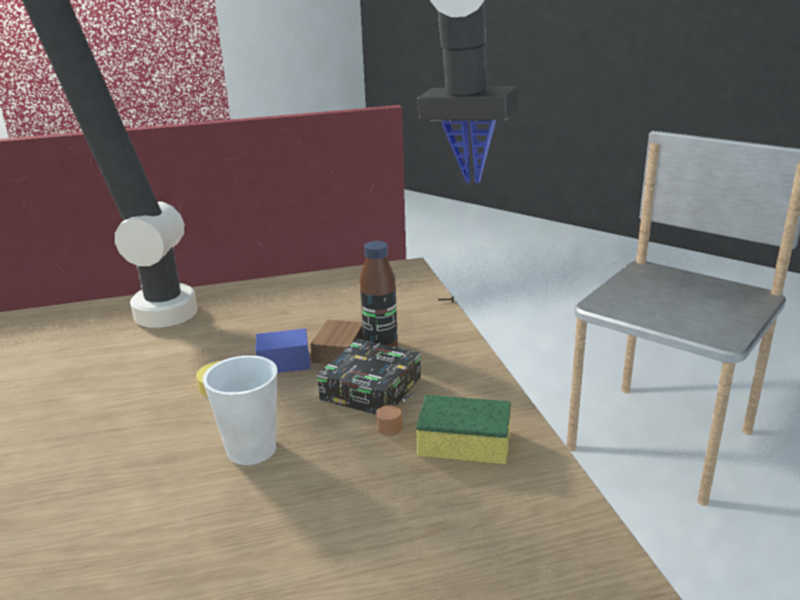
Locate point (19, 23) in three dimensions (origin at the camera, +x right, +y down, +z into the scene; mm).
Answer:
(-1066, -775, 2058)

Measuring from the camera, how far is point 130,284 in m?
1.350

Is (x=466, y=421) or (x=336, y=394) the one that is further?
(x=336, y=394)

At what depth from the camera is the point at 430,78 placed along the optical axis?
404.2 cm

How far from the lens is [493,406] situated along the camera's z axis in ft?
2.634

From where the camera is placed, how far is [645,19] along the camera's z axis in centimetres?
320.9

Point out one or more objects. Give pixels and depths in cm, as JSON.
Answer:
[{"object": "cup", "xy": [245, 409], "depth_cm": 74.9}, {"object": "cylinder", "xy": [389, 420], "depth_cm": 81.8}]

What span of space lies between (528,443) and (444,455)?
0.097 metres

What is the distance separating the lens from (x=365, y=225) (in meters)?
1.418

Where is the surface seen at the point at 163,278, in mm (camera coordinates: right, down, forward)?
(-344, -31, 1068)

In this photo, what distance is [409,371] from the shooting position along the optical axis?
89.9cm

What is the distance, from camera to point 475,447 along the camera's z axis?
0.772 m

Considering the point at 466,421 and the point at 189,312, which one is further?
the point at 189,312

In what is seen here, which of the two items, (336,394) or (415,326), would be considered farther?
(415,326)

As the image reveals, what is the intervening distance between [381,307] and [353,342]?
59mm

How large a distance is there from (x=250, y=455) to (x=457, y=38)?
0.531 meters

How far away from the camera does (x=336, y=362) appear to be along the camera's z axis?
90.5 centimetres

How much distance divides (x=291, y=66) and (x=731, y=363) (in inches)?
114.38
